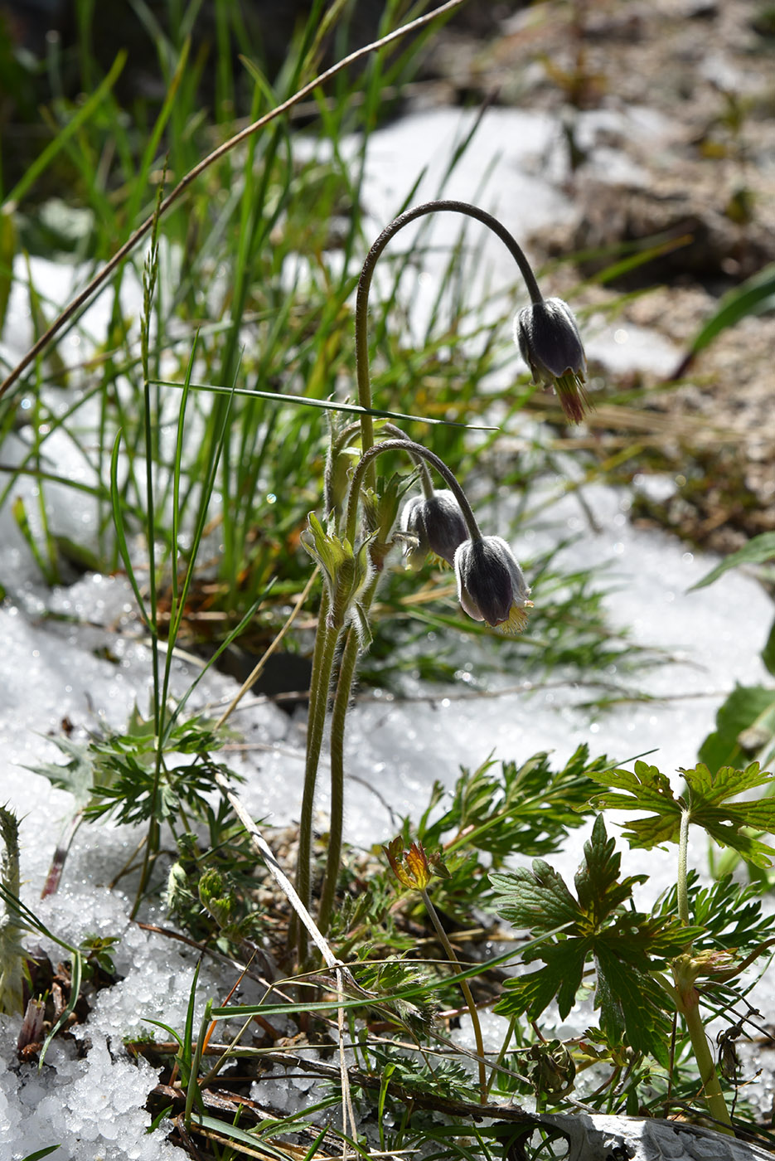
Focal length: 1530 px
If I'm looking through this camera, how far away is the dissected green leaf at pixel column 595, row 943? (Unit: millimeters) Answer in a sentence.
The dissected green leaf at pixel column 595, row 943 appears at a camera distance of 316 mm.
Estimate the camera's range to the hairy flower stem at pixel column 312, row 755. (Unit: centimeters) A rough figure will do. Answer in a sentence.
The hairy flower stem at pixel column 312, row 755 has a depth from the camera of 34 cm.
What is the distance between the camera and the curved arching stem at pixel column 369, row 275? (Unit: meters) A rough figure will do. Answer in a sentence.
The curved arching stem at pixel column 369, row 275 appears at a camera distance of 0.33 m.
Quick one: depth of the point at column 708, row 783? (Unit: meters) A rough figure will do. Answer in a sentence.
The camera sees the point at column 708, row 783 at a depth of 0.32 m.
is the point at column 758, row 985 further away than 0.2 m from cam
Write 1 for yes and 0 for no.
1
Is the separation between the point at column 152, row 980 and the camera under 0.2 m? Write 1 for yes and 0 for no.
0
